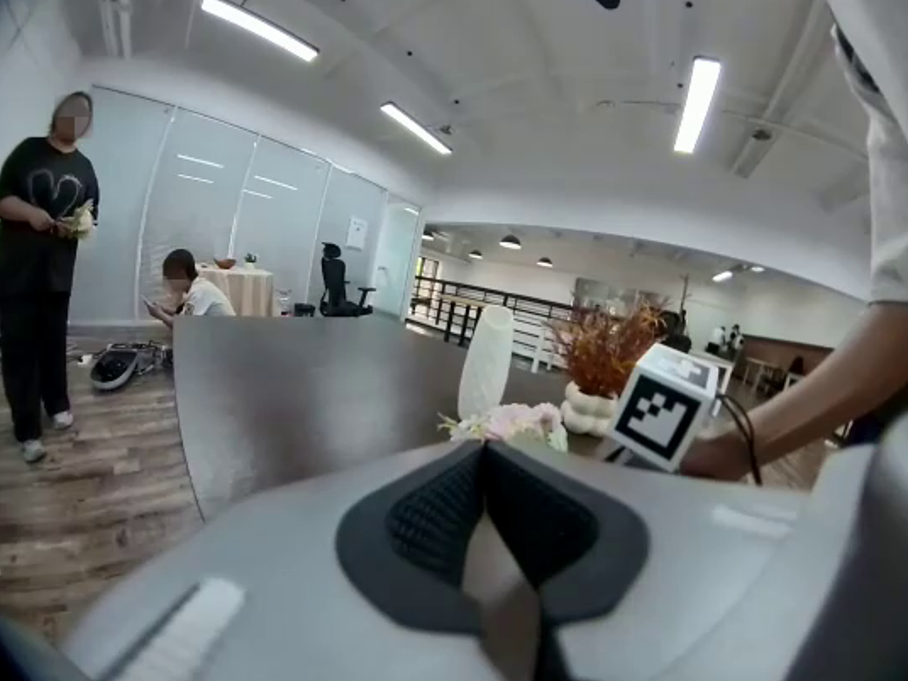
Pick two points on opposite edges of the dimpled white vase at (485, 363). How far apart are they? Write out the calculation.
True size ≈ 7.0 cm
Opposite edges: (466, 359), (508, 368)
Size in pixels = √((508 − 466)² + (368 − 359)²) = 43 px
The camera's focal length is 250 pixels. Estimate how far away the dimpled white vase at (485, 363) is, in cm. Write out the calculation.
Distance = focal length × true size ÷ size in pixels = 250 × 7.0 ÷ 43 = 40.7 cm
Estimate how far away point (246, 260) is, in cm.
220.5
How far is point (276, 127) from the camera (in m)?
2.233
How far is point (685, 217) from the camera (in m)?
2.713
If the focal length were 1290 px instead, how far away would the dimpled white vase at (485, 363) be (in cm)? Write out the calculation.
Distance = focal length × true size ÷ size in pixels = 1290 × 7.0 ÷ 43 = 210.0 cm
